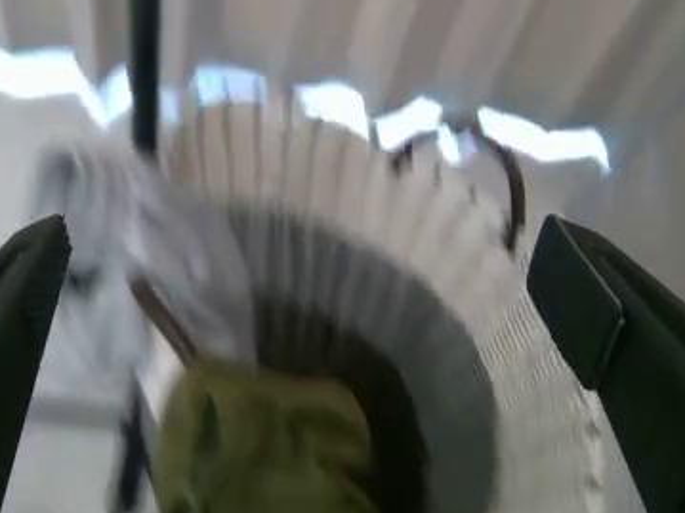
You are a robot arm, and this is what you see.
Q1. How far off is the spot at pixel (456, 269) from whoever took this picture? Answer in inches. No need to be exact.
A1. Maybe 25 inches.

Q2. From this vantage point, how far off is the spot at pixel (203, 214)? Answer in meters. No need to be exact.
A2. Close to 0.48 meters.

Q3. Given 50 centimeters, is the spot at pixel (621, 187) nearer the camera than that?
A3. No

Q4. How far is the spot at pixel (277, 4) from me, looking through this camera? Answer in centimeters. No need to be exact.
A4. 114 centimeters or so.

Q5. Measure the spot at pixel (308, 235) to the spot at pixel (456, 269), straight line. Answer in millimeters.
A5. Estimated: 194 millimeters.

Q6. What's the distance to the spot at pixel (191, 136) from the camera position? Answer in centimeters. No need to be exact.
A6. Its depth is about 63 centimeters.

